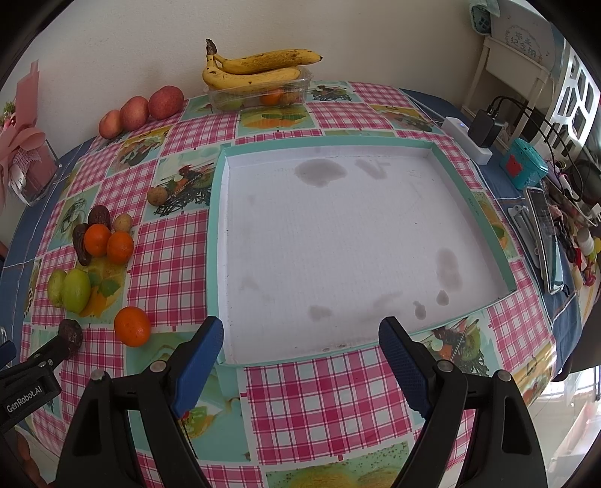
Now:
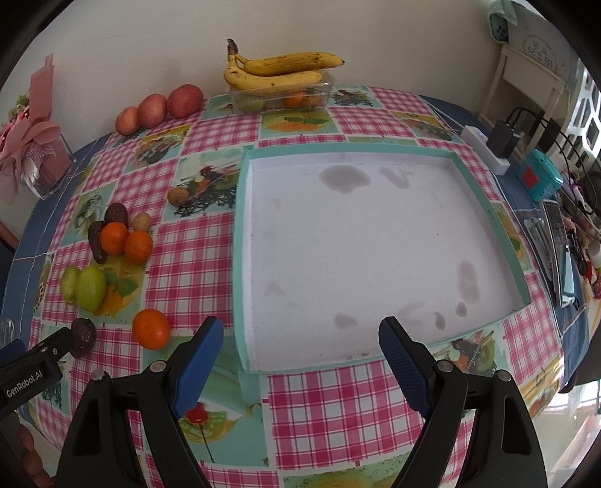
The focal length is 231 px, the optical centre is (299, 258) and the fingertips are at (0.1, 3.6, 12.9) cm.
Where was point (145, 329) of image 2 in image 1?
[126, 327]
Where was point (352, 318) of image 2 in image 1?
[326, 309]
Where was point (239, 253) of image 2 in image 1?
[214, 249]
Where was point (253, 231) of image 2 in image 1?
[228, 227]
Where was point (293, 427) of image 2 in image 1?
[273, 421]
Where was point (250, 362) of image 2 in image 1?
[226, 355]
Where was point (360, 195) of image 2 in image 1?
[336, 188]
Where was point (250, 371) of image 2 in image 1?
[226, 364]
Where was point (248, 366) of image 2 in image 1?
[223, 359]
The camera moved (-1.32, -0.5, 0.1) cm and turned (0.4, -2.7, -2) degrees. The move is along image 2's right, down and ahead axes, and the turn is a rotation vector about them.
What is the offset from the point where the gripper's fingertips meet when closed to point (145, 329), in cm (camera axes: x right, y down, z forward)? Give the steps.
Same point in image 1: (126, 327)
Lens distortion: too large to triangulate
Depth: about 15.2 cm
Right of the camera: about -12.7 cm
Down from the camera: about 5.9 cm
Offset = (right, down, depth) - fingertips = (-12.7, 5.9, 15.2) - (0.1, 3.6, 12.9) = (-12.8, 2.3, 2.3) cm
If I closed now, would that point be between the fingertips? no
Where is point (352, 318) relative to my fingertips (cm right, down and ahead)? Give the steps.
Same point in image 1: (326, 309)
Lens distortion: small
Corrected for the turn = (326, 309) rotated by (-0.4, 2.7, 2) degrees = (335, 312)
Parallax in x = 335 - 352 = -17 px
Pixels from centre = 335 - 299 = 36 px
Depth = (focal length * move right - pixels from centre * move ahead) / parallax = (231 * (-1.32) - 36 * 0.1) / (-17) = (-304.92 - 3.6) / (-17) = -308.52 / (-17) = 18.1 cm
Right of the camera: about 4.4 cm
Down from the camera: about 5.0 cm
Offset = (right, down, depth) - fingertips = (4.4, 5.0, 18.1) - (0.1, 3.6, 12.9) = (4.3, 1.4, 5.2) cm
If I closed now, would that point be between the fingertips? no
